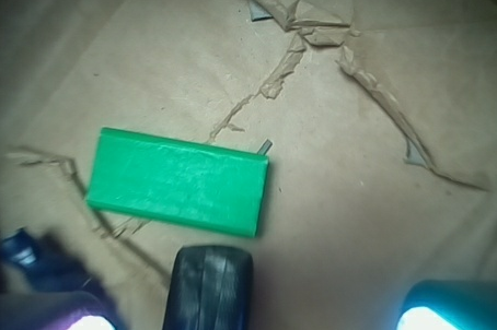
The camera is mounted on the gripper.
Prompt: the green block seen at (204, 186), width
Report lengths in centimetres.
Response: approximately 2.8 centimetres

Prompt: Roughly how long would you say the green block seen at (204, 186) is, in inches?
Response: approximately 2.4 inches

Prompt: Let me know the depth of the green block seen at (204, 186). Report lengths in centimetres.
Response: approximately 12.2 centimetres

